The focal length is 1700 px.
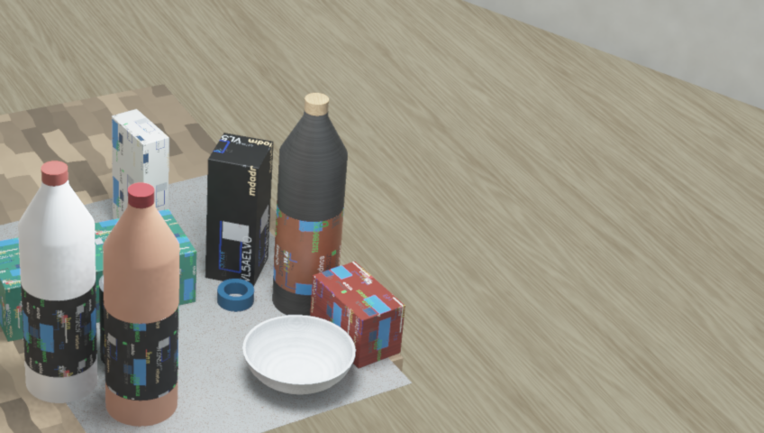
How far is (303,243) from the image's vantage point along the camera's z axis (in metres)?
2.197

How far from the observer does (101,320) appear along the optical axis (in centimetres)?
211.3

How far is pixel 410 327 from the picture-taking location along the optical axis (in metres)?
3.824

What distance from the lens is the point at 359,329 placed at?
7.063 feet

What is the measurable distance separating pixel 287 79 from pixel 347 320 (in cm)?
264.1

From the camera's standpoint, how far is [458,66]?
16.065 feet

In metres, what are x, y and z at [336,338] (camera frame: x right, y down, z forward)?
(-0.058, 0.157, 2.184)

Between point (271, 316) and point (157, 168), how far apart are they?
0.836ft

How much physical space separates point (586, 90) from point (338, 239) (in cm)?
271.3

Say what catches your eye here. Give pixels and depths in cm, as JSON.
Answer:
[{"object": "box", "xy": [238, 207], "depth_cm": 225.1}]

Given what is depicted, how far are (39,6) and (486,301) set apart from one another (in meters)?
1.845

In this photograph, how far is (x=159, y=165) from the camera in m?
2.298

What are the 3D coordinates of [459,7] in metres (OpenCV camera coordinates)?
(0.237, -0.641, 5.220)

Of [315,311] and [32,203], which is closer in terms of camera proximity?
[32,203]

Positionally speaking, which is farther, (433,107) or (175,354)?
(433,107)

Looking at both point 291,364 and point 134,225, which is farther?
point 291,364

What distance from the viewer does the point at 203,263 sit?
2.353m

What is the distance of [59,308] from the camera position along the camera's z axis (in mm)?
2004
